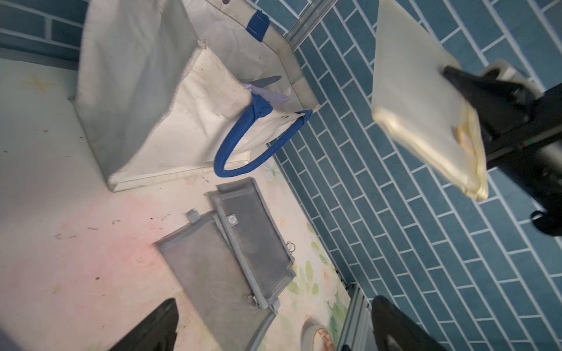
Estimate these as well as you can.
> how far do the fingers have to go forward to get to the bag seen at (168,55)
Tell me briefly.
About 17 cm along the axis.
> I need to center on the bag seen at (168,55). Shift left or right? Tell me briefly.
Easy: left.
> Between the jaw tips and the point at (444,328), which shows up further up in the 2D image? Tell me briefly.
In the 2D image, the jaw tips appear further up.
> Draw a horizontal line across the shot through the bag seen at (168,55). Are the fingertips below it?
Yes.
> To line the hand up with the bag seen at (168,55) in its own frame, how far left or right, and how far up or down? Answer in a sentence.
It's 11 cm left and 11 cm up in the gripper's frame.
